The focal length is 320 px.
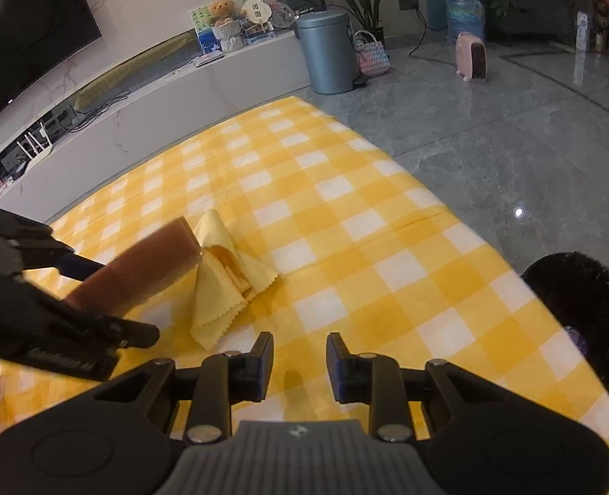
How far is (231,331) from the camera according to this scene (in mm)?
211

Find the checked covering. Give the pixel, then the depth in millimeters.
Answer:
(348, 231), 250 millimeters

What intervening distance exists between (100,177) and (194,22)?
949mm

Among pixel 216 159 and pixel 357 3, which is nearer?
pixel 216 159

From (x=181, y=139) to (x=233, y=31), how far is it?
2.026ft

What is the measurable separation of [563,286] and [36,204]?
6.927 ft

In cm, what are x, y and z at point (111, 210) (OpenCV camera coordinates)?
(-25.5, -5.2, 37.5)

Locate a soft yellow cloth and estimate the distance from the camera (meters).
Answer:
[223, 283], 0.211 meters

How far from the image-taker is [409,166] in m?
0.946

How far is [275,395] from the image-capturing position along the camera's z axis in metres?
0.177

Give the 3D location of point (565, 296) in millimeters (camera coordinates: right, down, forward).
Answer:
(420, 72, 392)

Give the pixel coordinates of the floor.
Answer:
[521,144]

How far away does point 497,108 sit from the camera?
1.104 meters

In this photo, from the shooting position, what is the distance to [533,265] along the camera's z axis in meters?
0.372

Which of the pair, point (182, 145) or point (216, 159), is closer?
point (216, 159)

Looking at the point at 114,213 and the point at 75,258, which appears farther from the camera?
the point at 114,213

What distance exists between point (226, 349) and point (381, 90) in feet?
4.834

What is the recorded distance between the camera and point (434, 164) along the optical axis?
933mm

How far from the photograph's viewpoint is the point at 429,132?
1.060 meters

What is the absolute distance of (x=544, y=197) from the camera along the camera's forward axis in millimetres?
745
